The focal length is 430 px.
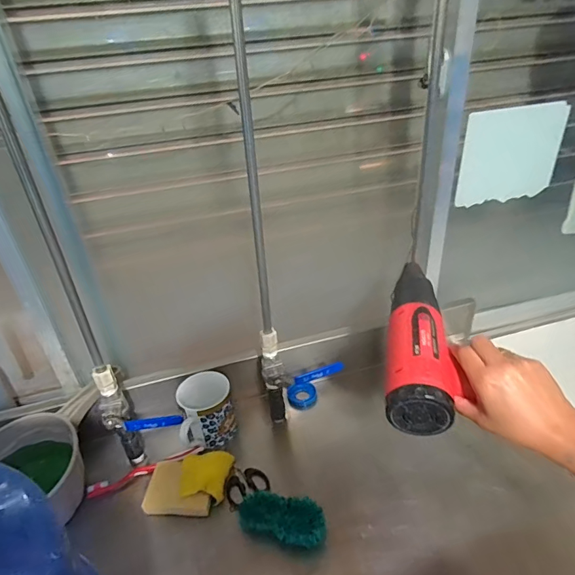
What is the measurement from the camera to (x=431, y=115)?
686 millimetres

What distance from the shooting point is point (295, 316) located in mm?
963

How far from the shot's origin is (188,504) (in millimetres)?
638

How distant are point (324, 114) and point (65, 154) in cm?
51.9

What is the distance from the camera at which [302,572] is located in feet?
1.882

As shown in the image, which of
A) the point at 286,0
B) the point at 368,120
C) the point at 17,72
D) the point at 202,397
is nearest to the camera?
the point at 17,72

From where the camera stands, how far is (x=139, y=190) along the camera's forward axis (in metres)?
0.878

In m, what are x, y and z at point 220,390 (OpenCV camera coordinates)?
(-0.116, 0.179, 0.737)

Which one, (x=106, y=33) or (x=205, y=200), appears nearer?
(x=106, y=33)

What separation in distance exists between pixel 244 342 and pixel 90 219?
0.418m

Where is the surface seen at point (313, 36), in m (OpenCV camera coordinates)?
(0.048, -0.469, 0.793)

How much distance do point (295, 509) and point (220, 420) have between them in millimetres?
190

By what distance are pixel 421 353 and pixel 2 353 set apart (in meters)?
0.692

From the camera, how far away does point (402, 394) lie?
0.440 metres

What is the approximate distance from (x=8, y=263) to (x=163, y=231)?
0.325m

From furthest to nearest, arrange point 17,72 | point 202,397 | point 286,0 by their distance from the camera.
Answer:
point 286,0
point 202,397
point 17,72

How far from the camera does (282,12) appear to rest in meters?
0.803

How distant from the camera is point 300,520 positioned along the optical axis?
58.2cm

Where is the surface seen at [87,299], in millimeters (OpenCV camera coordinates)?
(-351, 21, 745)

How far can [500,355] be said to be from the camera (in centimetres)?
45.0

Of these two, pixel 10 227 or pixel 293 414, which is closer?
pixel 10 227

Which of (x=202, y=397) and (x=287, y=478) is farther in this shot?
(x=287, y=478)

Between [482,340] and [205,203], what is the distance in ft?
2.150
